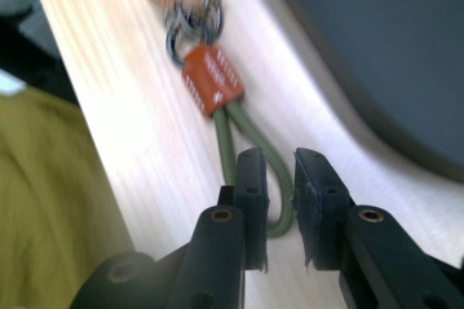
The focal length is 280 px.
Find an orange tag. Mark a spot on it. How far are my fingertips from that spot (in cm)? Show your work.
Where the fingertips would meet: at (276, 169), depth ≈ 11.2 cm
Orange tag: at (210, 75), depth ≈ 14.2 cm
Forward = object depth - fingertip depth = 14.2 - 11.2 = 3.0 cm
Right of the fingertips ≈ -3.1 cm
Down from the fingertips ≈ -4.6 cm
Straight-line distance = √(forward² + right² + down²) = √(3.0² + (-3.1)² + (-4.6)²) = 6.3 cm
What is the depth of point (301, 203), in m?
0.090
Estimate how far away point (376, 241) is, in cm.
6.1
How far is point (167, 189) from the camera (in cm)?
14.6
